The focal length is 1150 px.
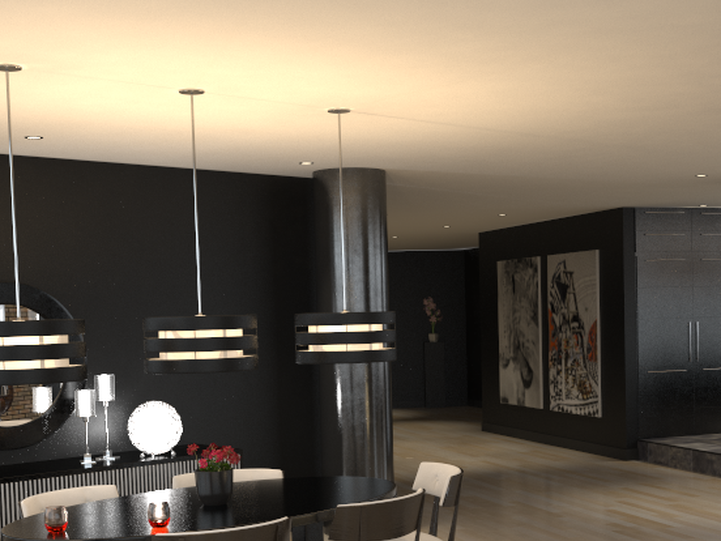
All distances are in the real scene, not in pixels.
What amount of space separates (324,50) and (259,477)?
106 inches

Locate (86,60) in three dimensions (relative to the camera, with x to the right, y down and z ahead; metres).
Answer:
(-1.12, -0.85, 4.91)

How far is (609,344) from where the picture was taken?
496 inches

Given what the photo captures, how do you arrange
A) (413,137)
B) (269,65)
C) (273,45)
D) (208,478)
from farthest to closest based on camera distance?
(413,137), (208,478), (269,65), (273,45)

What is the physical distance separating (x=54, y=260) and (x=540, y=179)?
4.05 m

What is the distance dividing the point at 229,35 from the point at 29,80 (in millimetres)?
1225

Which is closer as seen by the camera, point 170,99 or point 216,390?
point 170,99

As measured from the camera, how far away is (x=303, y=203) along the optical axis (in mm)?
9061

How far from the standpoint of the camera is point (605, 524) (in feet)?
28.4

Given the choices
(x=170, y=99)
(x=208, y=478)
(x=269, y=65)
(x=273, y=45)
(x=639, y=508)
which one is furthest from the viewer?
(x=639, y=508)

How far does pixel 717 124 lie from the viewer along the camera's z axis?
22.7 ft

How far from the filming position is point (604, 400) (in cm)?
1269

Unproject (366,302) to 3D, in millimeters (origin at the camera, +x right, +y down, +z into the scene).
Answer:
(46, 240, 8544)

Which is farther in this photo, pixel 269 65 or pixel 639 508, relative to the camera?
pixel 639 508

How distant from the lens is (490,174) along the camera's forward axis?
361 inches

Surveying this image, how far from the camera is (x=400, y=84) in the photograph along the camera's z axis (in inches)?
217

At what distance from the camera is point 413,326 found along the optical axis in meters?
20.1

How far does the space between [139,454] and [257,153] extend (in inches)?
84.9

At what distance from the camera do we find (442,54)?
16.1 feet

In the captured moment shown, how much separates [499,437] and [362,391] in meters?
6.82

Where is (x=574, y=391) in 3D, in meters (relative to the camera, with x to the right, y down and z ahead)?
(2.49, 1.40, 13.27)

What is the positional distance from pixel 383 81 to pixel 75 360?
3348 mm

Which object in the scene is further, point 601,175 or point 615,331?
point 615,331
